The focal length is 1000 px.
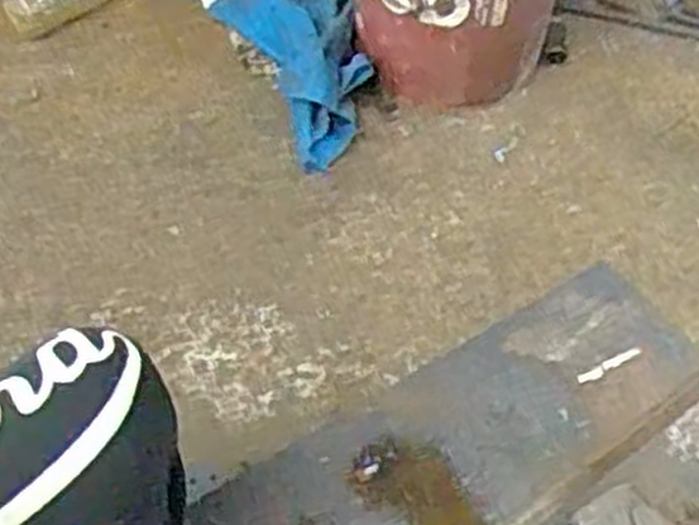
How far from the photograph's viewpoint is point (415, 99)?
1331 mm

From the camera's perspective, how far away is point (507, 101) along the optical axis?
133.5 cm

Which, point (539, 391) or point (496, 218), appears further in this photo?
point (496, 218)

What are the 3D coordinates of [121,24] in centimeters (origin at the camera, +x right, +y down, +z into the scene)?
(-32.1, -33.6, 138.8)

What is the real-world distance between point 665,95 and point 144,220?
72.9 centimetres

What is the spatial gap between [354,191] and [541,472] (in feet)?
2.21

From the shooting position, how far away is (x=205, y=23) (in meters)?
1.41

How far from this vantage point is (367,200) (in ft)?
4.07

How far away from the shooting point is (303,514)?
1.975 ft

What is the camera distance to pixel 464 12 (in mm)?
1213

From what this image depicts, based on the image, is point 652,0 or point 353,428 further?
point 652,0

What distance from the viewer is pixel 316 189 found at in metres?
1.25

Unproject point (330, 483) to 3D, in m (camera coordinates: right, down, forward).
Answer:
(-0.012, 0.134, 0.612)

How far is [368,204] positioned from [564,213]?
0.24m

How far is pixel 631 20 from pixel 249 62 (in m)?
0.56

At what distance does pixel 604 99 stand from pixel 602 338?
76.9cm

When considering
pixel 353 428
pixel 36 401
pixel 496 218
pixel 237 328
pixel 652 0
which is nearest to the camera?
pixel 36 401

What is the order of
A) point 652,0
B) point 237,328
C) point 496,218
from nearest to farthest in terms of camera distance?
1. point 237,328
2. point 496,218
3. point 652,0

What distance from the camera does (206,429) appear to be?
1.05 m

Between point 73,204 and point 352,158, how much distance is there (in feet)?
1.16

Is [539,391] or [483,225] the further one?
[483,225]

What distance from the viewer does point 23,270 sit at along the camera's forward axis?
1146mm

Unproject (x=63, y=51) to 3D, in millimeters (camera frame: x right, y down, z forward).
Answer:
(-395, -292, 1357)
